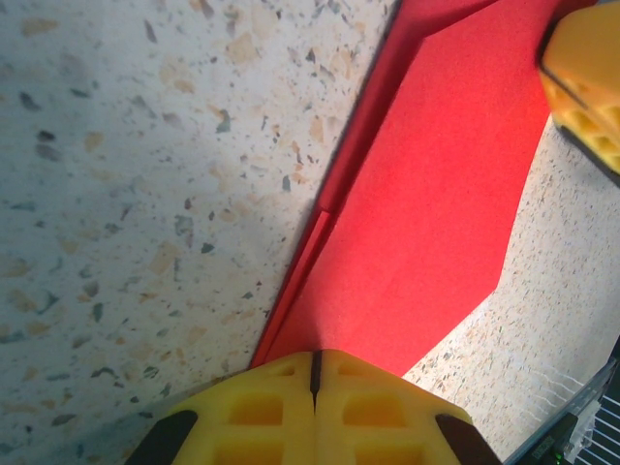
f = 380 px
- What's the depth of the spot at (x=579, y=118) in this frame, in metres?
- about 0.127 metres
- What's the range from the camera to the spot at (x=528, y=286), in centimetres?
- about 18.4 centimetres
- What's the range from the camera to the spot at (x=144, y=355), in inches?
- about 2.5 inches
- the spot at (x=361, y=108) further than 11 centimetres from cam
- no
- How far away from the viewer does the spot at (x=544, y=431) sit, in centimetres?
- about 35.6 centimetres
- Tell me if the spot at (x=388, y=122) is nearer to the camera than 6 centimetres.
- no
